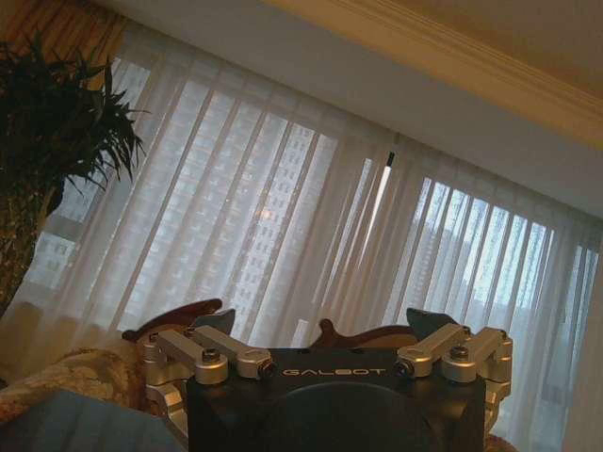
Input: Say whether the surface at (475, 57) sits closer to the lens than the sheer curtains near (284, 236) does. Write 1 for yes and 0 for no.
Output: 1
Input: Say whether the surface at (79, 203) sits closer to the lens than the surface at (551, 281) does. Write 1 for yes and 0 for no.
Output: 1
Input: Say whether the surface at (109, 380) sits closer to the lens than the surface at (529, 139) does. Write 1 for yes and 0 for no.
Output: 1
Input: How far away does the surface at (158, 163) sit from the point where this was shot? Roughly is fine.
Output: 2.3 m.
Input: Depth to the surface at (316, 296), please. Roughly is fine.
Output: 2.4 m.
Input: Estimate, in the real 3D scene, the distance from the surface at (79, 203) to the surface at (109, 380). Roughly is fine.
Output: 1.4 m.
